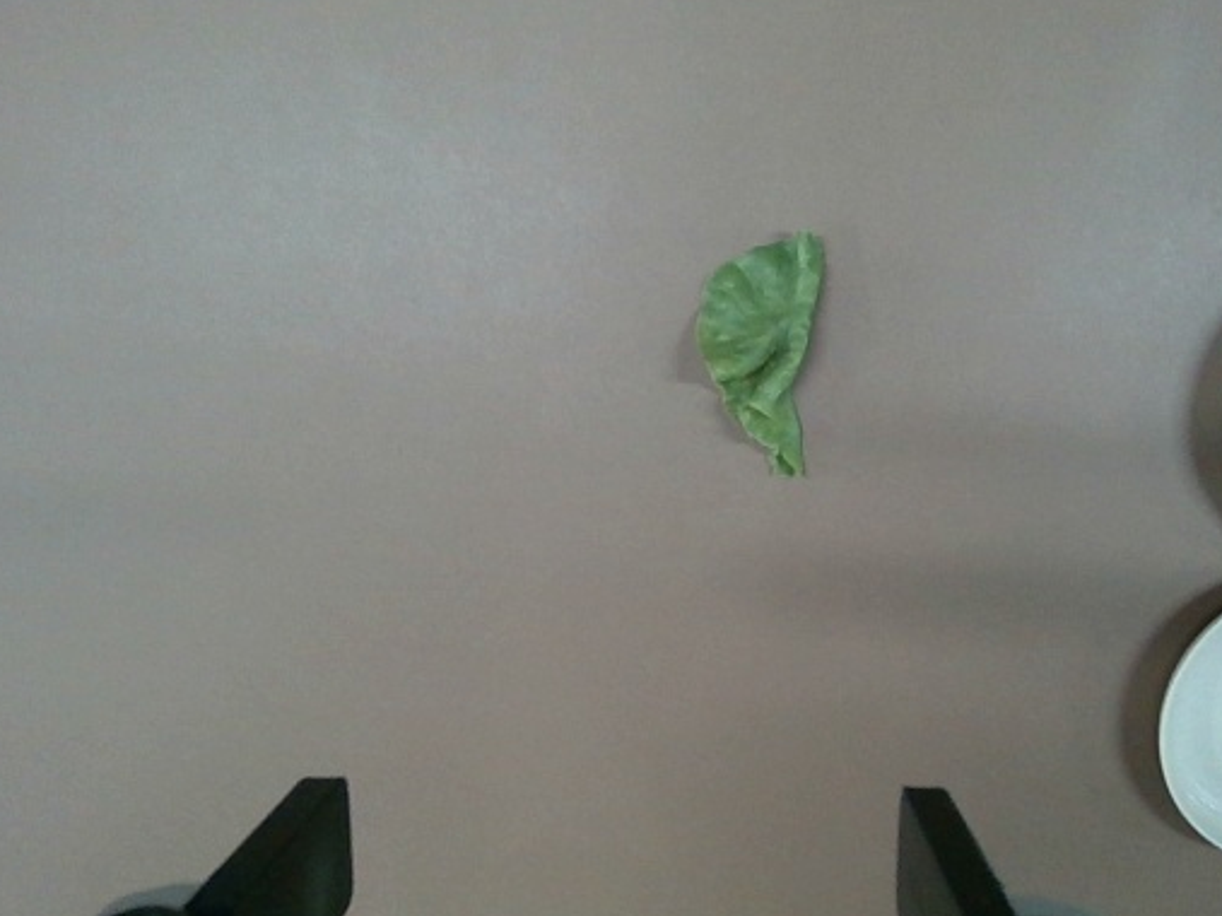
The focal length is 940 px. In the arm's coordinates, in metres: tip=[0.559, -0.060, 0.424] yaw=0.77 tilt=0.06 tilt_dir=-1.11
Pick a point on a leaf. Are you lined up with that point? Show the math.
Leaf: at (760, 295)
Where the gripper would land: (681, 479)
Gap right in the picture ≈ 0.049 m
Gap up in the picture ≈ 0.112 m
Picture right, in the arm's axes = (cos(yaw), sin(yaw)) = (cos(0.77), sin(0.77)) = (0.718, 0.696)
Picture up, in the arm's axes = (-sin(yaw), cos(yaw)) = (-0.696, 0.718)
Move = gap right · picture right + gap up · picture up = 0.049 · (0.718, 0.696) + 0.112 · (-0.696, 0.718) = (-0.043, 0.115) m
Target = tip + move = (0.559, -0.060) + (-0.043, 0.115) = (0.516, 0.055) m
Distance to move = √((-0.043)² + 0.115²) = 0.123 m
Lined up (within 0.02 m)? 0.123 ≥ 0.02, so no
